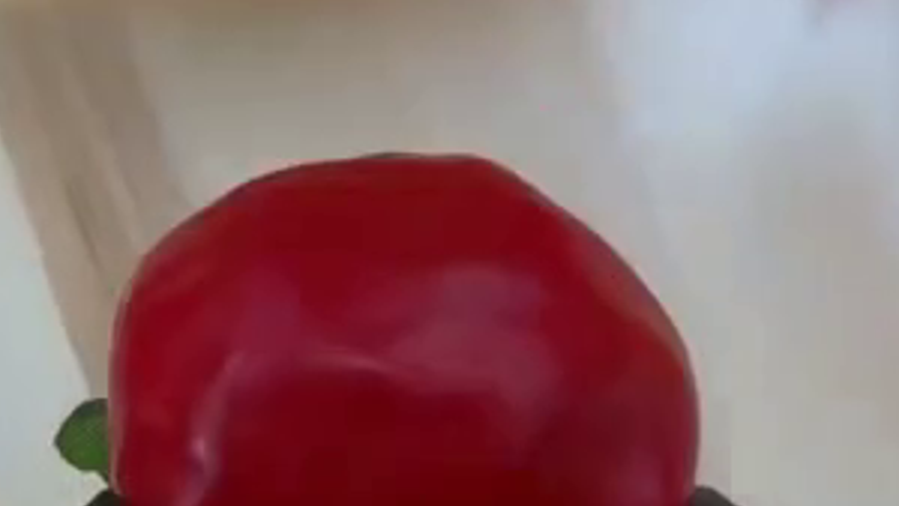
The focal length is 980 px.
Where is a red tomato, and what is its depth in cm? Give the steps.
Position in the image: (388, 450)
Edges: (109, 456), (696, 456)
Apparent size = 696 - 109 = 587 px
Physical size ≈ 5.6 cm
Distance from the camera = focal length × physical size / apparent size = 980 × 5.6 / 587 = 9.3 cm
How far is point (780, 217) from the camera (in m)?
0.197
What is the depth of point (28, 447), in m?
0.239
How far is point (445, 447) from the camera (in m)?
0.085
